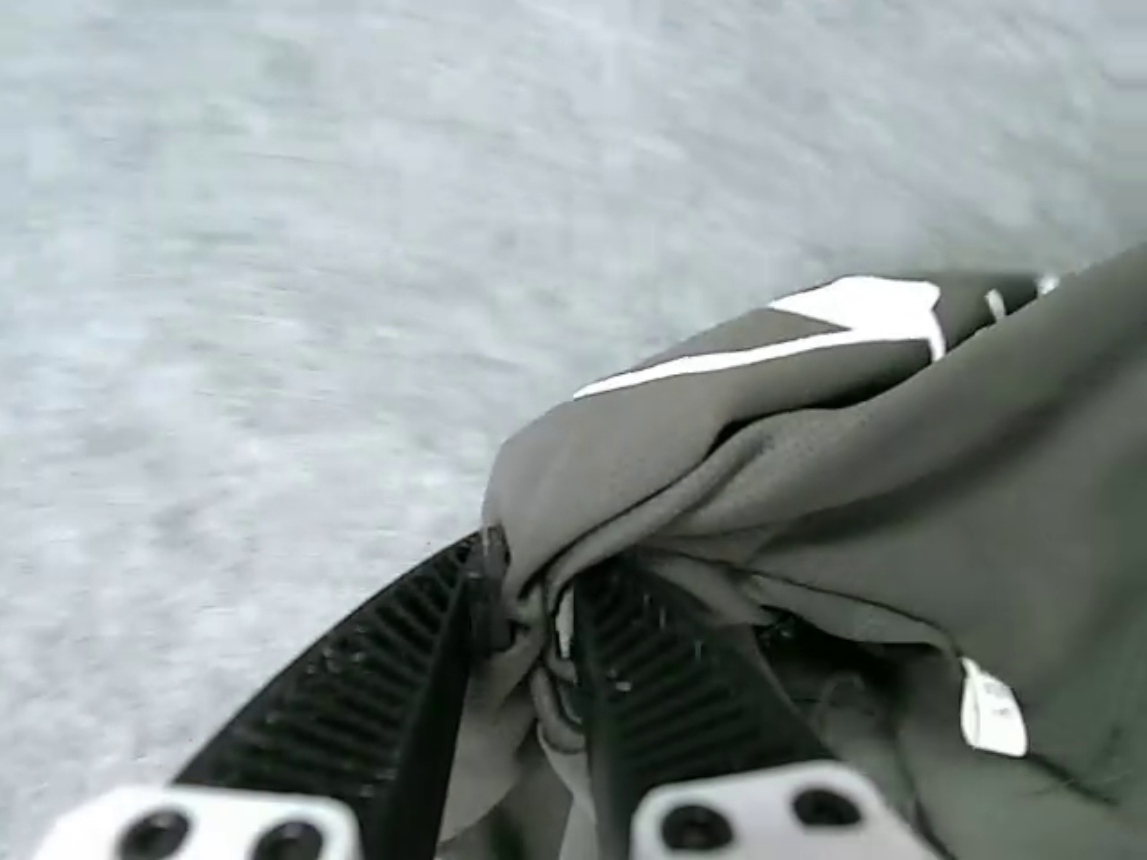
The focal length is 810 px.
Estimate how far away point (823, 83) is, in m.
0.206
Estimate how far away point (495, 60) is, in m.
0.216
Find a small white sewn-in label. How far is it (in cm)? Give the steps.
Position in the image: (993, 726)
Opposite edges: (961, 707), (1018, 707)
Size in pixels = 1018 - 961 = 57 px
Actual size ~ 1.1 cm
Distance from the camera = focal length * actual size / size in pixels = 810 * 1.1 / 57 = 15.6 cm
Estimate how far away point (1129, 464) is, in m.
0.152
